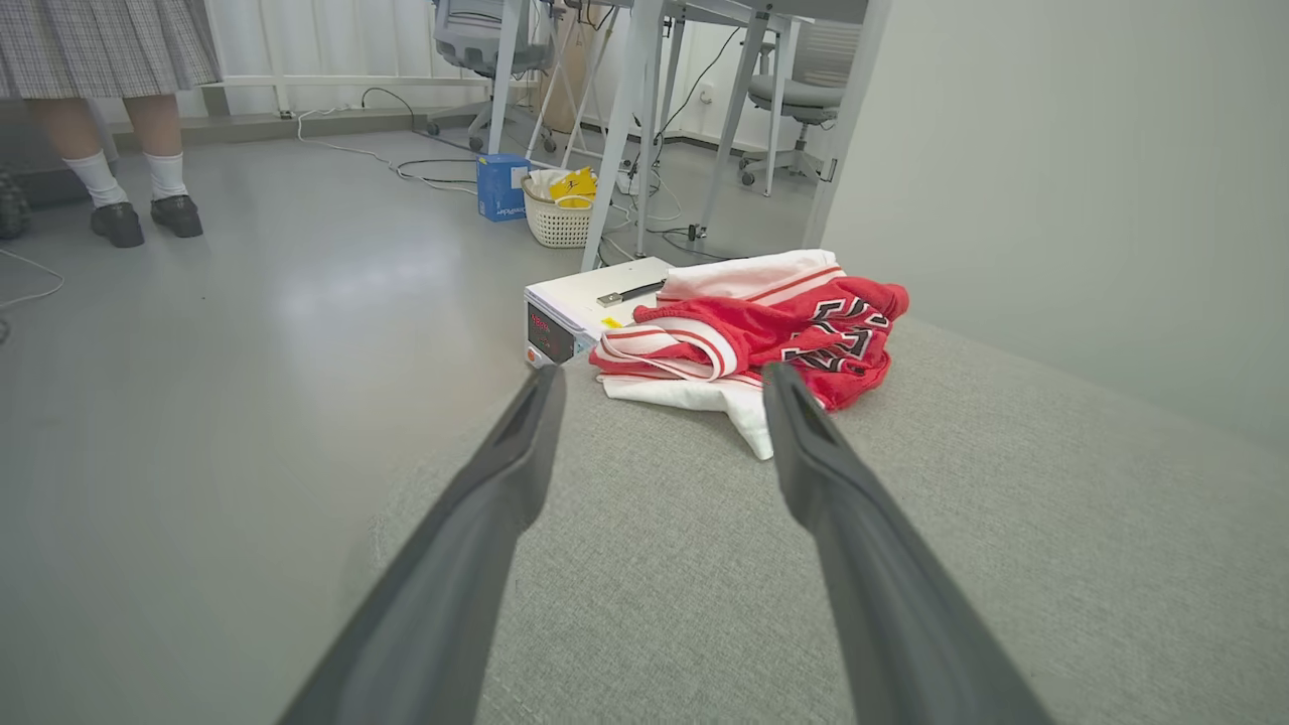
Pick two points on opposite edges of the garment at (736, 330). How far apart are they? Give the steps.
Actual size ≈ 17.9 cm
Endpoints: (657, 298), (873, 387)
Apparent size = √((873 - 657)² + (387 - 298)²) = 234 px
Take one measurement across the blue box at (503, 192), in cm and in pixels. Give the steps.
Actual size ≈ 20.5 cm
Endpoints: (503, 154), (503, 220)
Apparent size = 220 - 154 = 66 px
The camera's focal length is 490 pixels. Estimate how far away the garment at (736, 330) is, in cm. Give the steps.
Depth = focal length × actual size / apparent size = 490 × 17.9 / 234 = 37.5 cm
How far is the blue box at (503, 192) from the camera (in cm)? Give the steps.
Depth = focal length × actual size / apparent size = 490 × 20.5 / 66 = 152.2 cm
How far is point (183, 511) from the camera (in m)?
0.643
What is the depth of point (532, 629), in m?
0.222
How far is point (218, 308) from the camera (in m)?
1.065
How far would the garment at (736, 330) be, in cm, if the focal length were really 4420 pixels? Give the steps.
Depth = focal length × actual size / apparent size = 4420 × 17.9 / 234 = 338.1 cm
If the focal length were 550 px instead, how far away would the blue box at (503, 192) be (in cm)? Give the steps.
Depth = focal length × actual size / apparent size = 550 × 20.5 / 66 = 170.8 cm
